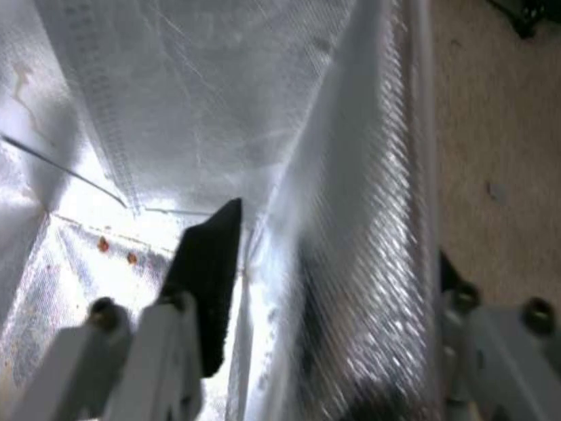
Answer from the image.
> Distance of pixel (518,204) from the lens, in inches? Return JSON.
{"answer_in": 18.0}
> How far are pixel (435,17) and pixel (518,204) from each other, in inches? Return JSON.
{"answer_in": 10.0}
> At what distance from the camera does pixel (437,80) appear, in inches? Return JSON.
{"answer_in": 19.4}
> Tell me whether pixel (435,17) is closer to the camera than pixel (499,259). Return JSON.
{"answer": false}
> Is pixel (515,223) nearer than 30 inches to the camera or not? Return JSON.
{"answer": true}
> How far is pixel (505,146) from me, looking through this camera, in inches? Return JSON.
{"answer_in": 19.1}
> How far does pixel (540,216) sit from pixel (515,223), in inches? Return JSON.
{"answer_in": 1.9}
